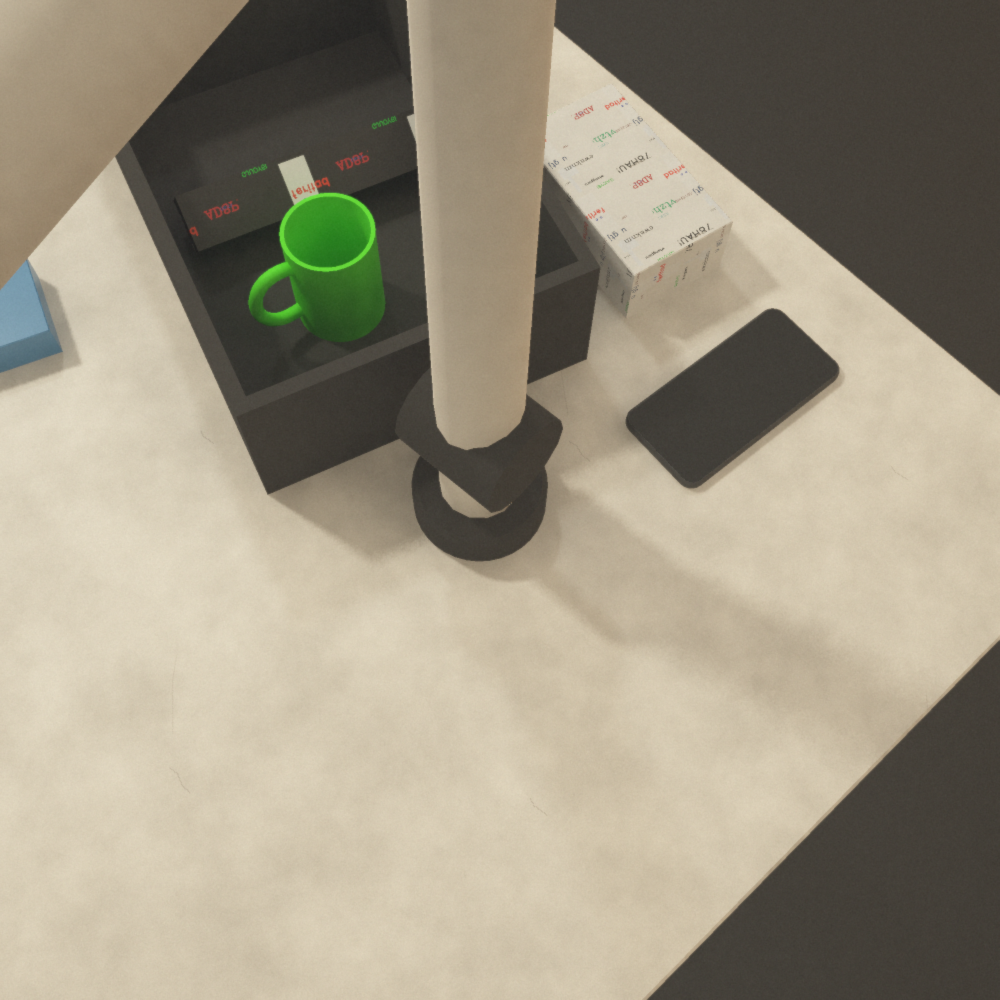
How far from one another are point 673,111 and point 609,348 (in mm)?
1435

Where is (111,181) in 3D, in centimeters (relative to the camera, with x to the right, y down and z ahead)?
(-31.6, -25.9, 98.0)

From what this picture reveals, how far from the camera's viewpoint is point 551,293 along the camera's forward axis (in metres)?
0.808

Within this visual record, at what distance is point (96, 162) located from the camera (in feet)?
0.994

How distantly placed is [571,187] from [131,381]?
36.2cm

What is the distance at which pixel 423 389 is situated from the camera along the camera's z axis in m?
0.740

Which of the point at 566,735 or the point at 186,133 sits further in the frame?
the point at 186,133

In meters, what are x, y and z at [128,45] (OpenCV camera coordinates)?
(-0.089, -0.109, 0.288)

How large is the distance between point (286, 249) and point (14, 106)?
568 mm

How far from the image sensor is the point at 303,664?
818 millimetres

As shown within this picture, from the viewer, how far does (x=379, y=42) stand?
1.040m

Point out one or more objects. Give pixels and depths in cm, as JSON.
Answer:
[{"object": "mug", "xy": [331, 291], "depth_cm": 85.6}]

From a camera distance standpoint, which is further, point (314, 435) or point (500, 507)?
point (314, 435)

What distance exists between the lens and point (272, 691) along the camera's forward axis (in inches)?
31.88

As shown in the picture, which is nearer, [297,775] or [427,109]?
[427,109]

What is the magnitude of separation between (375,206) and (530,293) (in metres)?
0.400

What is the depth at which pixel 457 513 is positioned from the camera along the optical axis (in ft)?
2.710

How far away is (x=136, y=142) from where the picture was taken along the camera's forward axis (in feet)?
3.259
